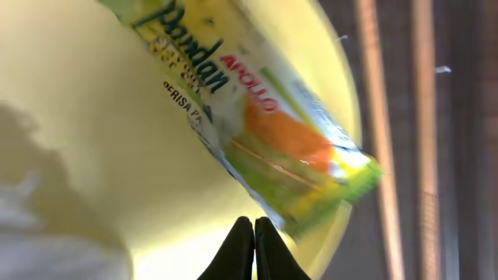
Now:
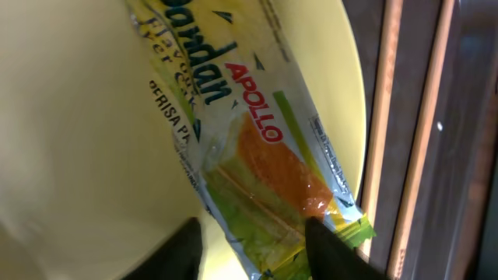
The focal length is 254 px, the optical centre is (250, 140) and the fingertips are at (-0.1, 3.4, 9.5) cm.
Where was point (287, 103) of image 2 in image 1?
[273, 75]
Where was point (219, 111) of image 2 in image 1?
[223, 96]
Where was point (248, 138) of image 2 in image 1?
[251, 113]
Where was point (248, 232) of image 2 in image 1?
[268, 188]
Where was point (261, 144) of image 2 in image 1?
[263, 115]
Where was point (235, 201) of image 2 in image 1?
[252, 165]
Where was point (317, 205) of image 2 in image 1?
[317, 156]
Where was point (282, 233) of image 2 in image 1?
[297, 185]
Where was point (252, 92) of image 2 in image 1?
[244, 74]
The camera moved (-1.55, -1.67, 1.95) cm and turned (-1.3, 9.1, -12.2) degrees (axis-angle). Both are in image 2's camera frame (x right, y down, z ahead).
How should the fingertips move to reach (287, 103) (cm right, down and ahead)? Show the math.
Match in image 1: (273, 75)
Lens distortion: small
Without the rotation = (273, 75) rotated by (1.3, -9.1, 12.2) degrees = (247, 71)
Disparity in x = 247 - 287 = -40 px
Pixels from centre = 247 - 250 = -3 px
Depth = (focal length * move right - pixels from centre * move ahead) / disparity = (254 * (-1.55) - (-3) * 1.95) / (-40) = (-393.7 - (-5.85)) / (-40) = -387.85 / (-40) = 9.7 cm
Right of the camera = (x - centre x) * depth / focal length = (287 - 250) * 9.7 / 254 = 1.4 cm
Down from the camera = (y - centre y) * depth / focal length = (103 - 140) * 9.7 / 254 = -1.4 cm
From the fingertips = (right, down, depth) - fingertips = (1.4, -1.4, 9.7) - (-0.1, 3.4, 9.5) = (1.5, -4.8, 0.2) cm
Between the fingers? no
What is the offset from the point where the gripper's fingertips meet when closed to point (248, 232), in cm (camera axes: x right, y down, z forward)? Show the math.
Match in image 1: (268, 188)
Lens distortion: small
Without the rotation = (268, 188) rotated by (1.3, -9.1, 12.2) degrees = (218, 181)
Disparity in y = 181 - 232 = -51 px
Pixels from centre = 181 - 140 = 41 px
Depth = (focal length * move down - pixels from centre * move ahead) / disparity = (254 * (-1.67) - 41 * 1.95) / (-51) = (-424.18 - 79.95) / (-51) = -504.13 / (-51) = 9.9 cm
Right of the camera = (x - centre x) * depth / focal length = (248 - 250) * 9.9 / 254 = -0.1 cm
Down from the camera = (y - centre y) * depth / focal length = (232 - 140) * 9.9 / 254 = 3.6 cm
From the fingertips = (right, down, depth) - fingertips = (-0.1, 3.6, 9.9) - (-0.1, 3.4, 9.5) = (0.0, 0.2, 0.4) cm
Between the fingers? yes
